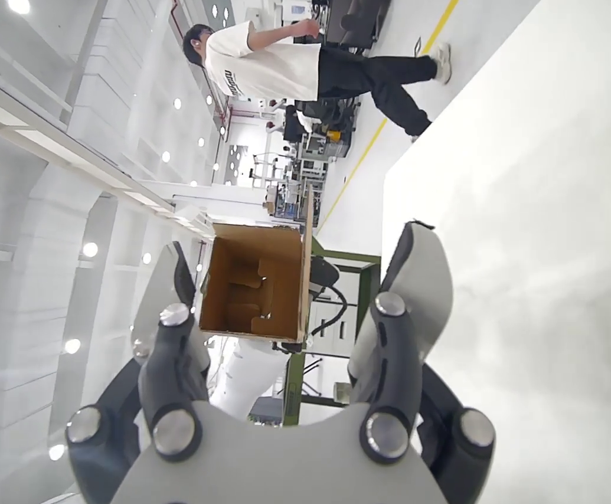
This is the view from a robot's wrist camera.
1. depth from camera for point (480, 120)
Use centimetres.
From the lens, point (480, 120) is about 33.9 centimetres away.
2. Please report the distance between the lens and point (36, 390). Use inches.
In camera coordinates, point (36, 390) has a depth of 127.4 inches.
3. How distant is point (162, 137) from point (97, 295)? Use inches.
The straight-line distance between point (97, 295) and point (162, 137) is 118.0 inches.
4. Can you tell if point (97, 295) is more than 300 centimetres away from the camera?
yes
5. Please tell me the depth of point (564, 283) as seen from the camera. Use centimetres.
The camera sees point (564, 283) at a depth of 22.7 centimetres.
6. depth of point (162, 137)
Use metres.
Relative to the camera, point (162, 137) sits at a depth of 5.020 metres.
